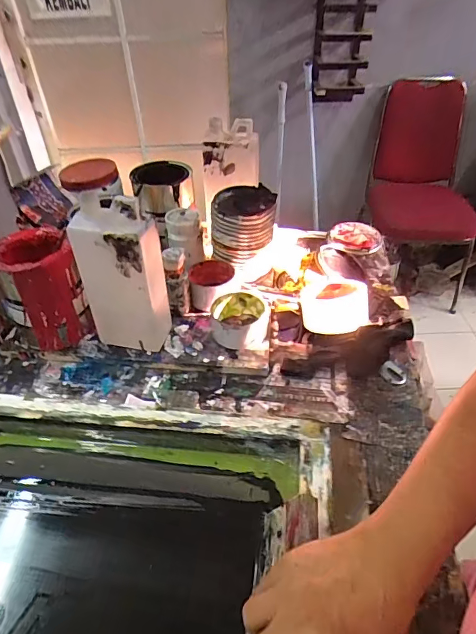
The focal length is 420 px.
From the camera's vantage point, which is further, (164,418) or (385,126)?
(385,126)

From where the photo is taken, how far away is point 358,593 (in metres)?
0.298

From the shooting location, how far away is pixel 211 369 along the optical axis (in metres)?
0.595

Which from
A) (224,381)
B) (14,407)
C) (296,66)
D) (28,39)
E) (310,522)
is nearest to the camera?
(310,522)

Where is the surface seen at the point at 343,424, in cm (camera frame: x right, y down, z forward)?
(13.4, 13.7, 53.5)

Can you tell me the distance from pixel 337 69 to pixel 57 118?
1.277 metres

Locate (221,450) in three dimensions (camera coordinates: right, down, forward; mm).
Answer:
(-19, 158, 500)

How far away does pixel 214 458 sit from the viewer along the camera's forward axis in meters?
0.496

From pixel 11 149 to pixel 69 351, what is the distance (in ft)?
5.188

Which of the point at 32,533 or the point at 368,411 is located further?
the point at 368,411

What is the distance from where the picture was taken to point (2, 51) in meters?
1.667

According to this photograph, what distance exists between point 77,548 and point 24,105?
1.981m

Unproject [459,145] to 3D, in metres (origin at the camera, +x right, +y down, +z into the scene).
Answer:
(1.193, -0.924, 2.282)

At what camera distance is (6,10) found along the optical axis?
1.677 m

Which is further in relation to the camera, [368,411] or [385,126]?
[385,126]

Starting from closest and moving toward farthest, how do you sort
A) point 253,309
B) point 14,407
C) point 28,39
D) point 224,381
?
point 14,407 → point 224,381 → point 253,309 → point 28,39

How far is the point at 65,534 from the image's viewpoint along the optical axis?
1.429 ft

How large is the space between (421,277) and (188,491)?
180.4 centimetres

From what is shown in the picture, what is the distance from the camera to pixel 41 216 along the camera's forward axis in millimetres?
645

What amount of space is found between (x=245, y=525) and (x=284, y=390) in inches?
7.28

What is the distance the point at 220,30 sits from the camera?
1.393 m

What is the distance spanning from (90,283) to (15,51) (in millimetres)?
1734

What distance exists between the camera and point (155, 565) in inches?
16.54
